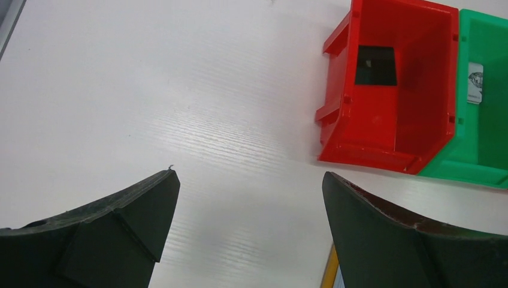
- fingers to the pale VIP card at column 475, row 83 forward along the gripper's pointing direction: 0.215 metres
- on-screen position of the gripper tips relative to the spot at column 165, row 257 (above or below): above
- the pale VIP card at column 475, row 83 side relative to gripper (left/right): right
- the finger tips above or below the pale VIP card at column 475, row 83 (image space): below
